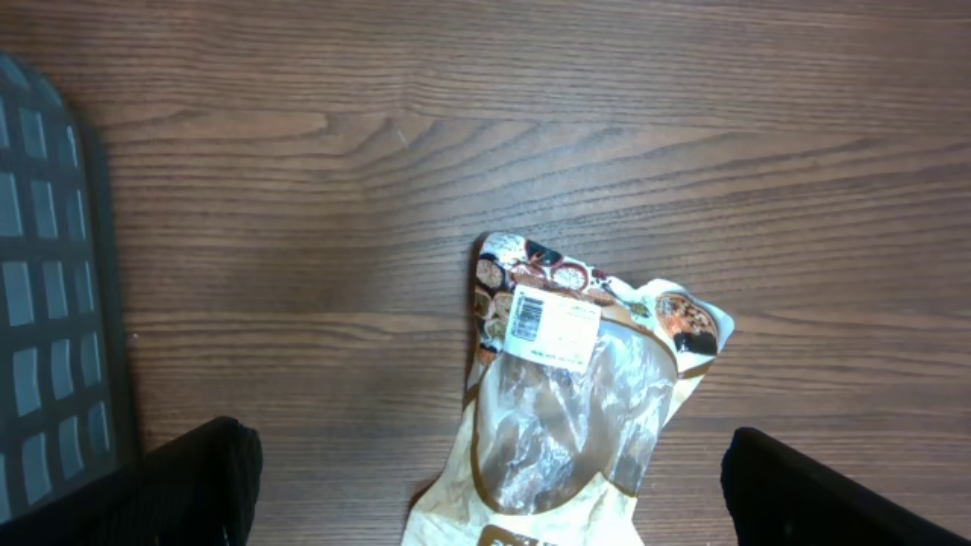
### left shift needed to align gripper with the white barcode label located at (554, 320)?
No

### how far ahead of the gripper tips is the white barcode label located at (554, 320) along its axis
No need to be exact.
16 cm

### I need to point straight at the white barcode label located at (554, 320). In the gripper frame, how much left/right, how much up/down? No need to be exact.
Right by 4 cm / down by 7 cm

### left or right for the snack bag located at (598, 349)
Right

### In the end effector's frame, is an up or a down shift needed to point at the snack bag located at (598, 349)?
Down

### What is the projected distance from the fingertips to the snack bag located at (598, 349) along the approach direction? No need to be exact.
16 cm

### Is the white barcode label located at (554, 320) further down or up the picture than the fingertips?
Up

